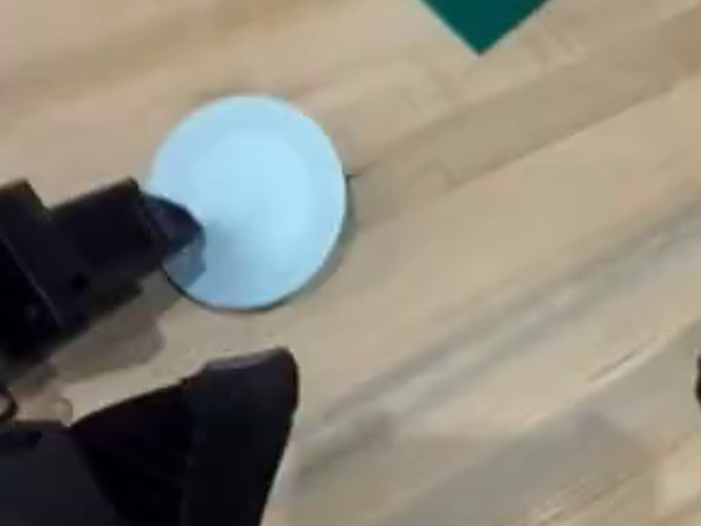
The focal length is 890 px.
depth of the spot at x=542, y=304
A rough figure will do.
Close to 0.51 m.

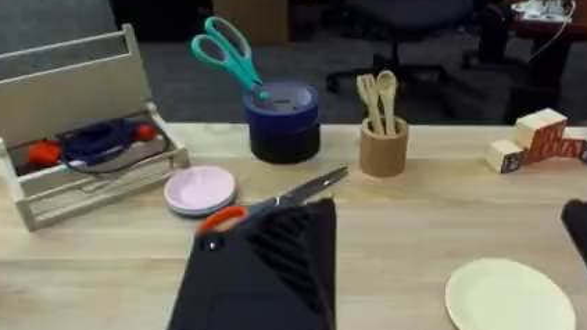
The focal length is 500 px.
depth of the spot at x=99, y=255
A rough figure will do.
Close to 0.53 m.

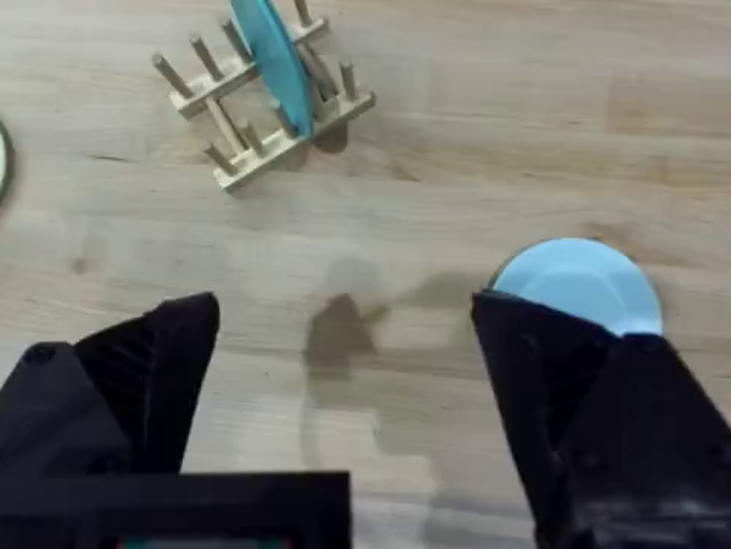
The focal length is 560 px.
depth of the spot at x=427, y=496
A rough figure will do.
Close to 0.38 m.

